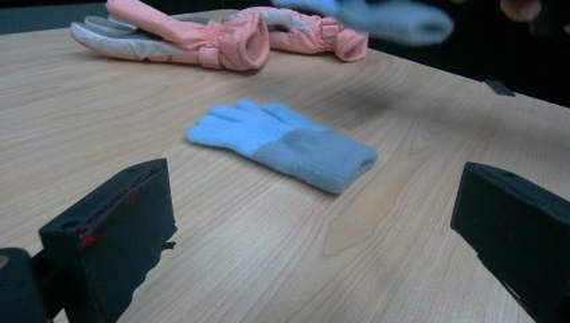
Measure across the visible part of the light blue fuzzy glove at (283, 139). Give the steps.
Actual size ≈ 13.3 cm
Edges: (208, 112), (366, 170)
Apparent size = √((366 − 208)² + (170 − 112)²) = 168 px
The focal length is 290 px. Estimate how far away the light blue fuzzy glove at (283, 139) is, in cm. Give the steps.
Depth = focal length × actual size ÷ apparent size = 290 × 13.3 ÷ 168 = 23.0 cm
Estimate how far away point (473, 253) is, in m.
0.161
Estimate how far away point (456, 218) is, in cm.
9.1
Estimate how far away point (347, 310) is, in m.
0.129
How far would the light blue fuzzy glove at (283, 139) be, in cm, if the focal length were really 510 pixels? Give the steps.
Depth = focal length × actual size ÷ apparent size = 510 × 13.3 ÷ 168 = 40.4 cm
